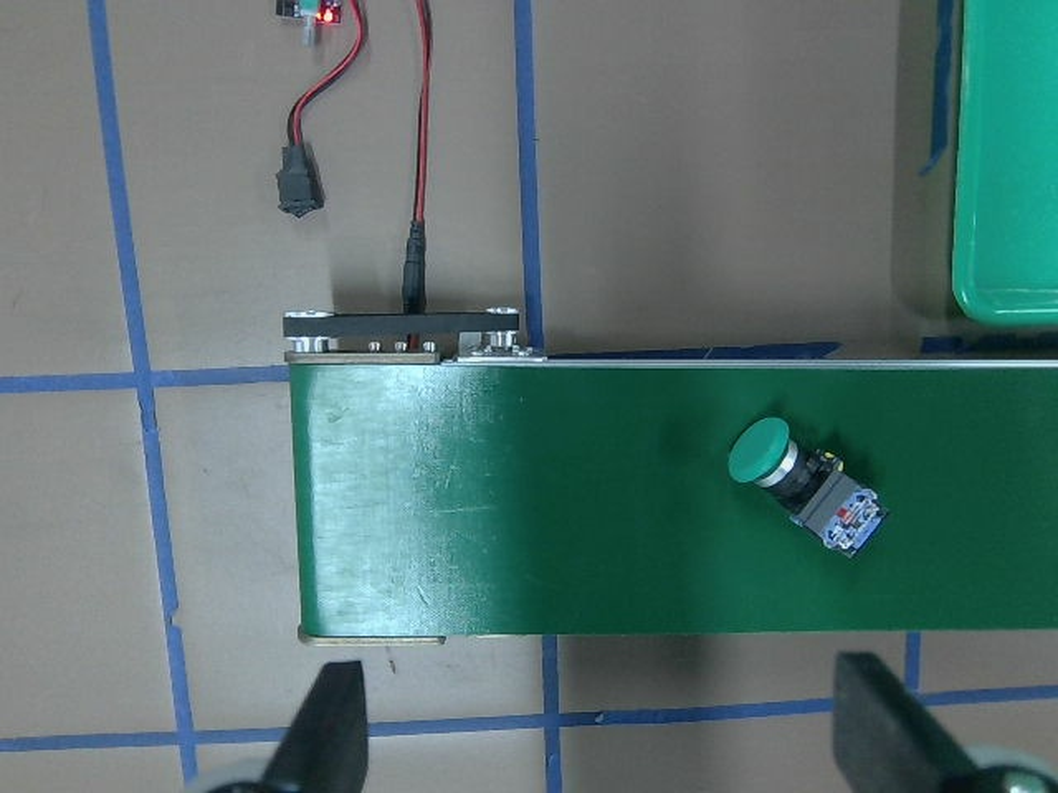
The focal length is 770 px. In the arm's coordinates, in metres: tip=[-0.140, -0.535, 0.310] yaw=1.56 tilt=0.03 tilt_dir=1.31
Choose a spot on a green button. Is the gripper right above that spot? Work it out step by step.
Green button: at (757, 450)
Where the gripper would land: (545, 452)
Gap right in the image ~ 0.111 m
Gap up in the image ~ 0.000 m
Image right, in the arm's axes = (cos(yaw), sin(yaw)) = (cos(1.56), sin(1.56)) = (0.011, 1.000)
Image up, in the arm's axes = (-sin(yaw), cos(yaw)) = (-1.000, 0.011)
Move = gap right * image right + gap up * image up = 0.111 * (0.011, 1.000) + 0.000 * (-1.000, 0.011) = (0.001, 0.111) m
Goal = tip + move = (-0.140, -0.535) + (0.001, 0.111) = (-0.139, -0.424) m
Distance to move = sqrt(0.001**2 + 0.111**2) = 0.111 m
Lined up (within 0.02 m)? 0.111 >= 0.02, so no
